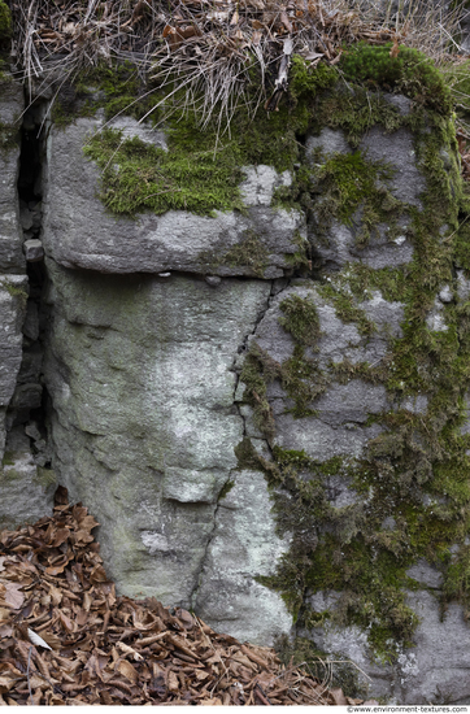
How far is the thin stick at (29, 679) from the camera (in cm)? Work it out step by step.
Edge pixels: (29, 648), (30, 704)
True size ≈ 25.7 cm
Size in the image = √((30 - 29)² + (704 - 648)²) = 56 px
Focal length ≈ 510 px
Depth = focal length × true size / size in the image = 510 × 25.7 / 56 = 234.1 cm
